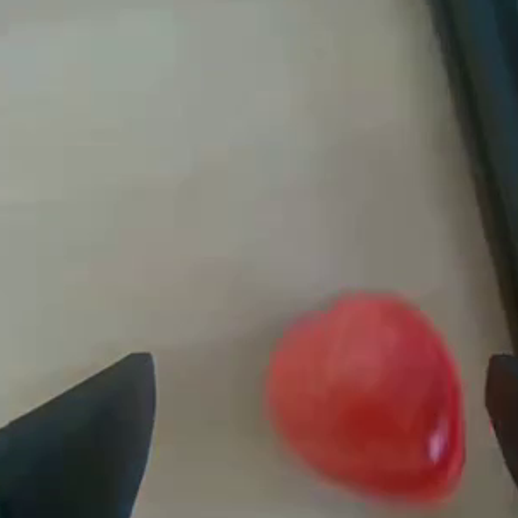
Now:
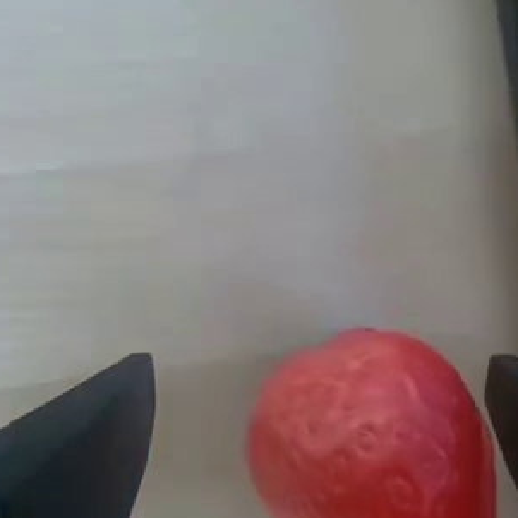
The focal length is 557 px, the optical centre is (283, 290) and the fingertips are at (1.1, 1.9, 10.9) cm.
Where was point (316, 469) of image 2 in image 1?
[323, 417]
